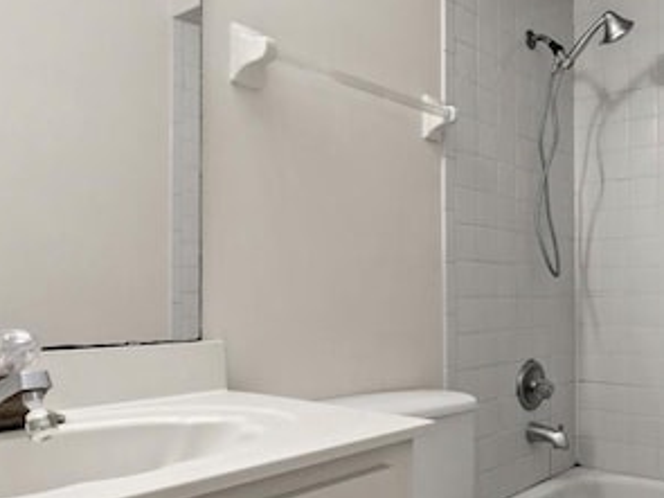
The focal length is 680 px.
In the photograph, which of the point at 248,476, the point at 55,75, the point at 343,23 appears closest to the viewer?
the point at 248,476

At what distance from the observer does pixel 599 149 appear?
2.37m

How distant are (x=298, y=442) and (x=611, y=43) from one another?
6.63 feet

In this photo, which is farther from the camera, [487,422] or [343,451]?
[487,422]

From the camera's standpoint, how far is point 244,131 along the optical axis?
148cm

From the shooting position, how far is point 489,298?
6.67 feet

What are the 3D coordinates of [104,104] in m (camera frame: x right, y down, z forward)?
(-0.37, -0.24, 1.29)

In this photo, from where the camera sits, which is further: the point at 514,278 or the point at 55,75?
the point at 514,278

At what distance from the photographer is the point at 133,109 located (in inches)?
52.2

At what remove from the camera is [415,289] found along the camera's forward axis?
6.01ft

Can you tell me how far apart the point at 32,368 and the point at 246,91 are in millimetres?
733

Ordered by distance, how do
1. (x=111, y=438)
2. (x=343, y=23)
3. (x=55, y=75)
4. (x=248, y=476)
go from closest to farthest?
(x=248, y=476), (x=111, y=438), (x=55, y=75), (x=343, y=23)

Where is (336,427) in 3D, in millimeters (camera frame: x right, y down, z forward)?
(9, 238, 913)

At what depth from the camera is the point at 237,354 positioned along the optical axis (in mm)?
1441

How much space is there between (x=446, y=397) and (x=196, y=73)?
0.87m

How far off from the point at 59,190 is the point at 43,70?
0.19 metres

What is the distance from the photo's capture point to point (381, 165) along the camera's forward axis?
1.76 m

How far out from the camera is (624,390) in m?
2.23

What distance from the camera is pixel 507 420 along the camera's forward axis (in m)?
2.04

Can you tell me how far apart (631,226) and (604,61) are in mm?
612

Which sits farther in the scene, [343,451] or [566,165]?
[566,165]

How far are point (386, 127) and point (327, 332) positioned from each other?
1.81 feet

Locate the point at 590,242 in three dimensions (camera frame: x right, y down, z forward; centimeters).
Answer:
(95, -3, 238)
